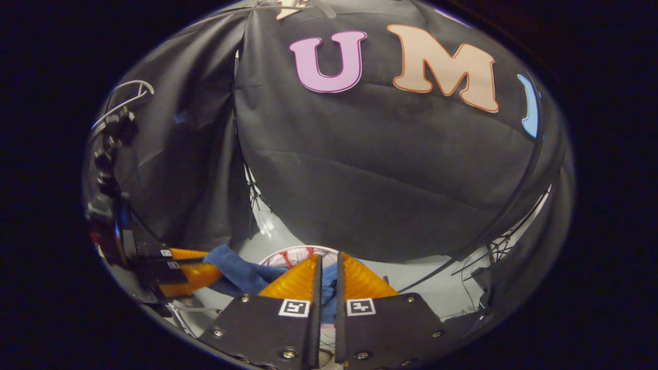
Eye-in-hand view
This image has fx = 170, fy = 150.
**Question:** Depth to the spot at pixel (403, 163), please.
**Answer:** 47.3 cm

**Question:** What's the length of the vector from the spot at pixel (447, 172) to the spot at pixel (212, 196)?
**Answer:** 111.1 cm

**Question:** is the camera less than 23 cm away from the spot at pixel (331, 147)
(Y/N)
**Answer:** N

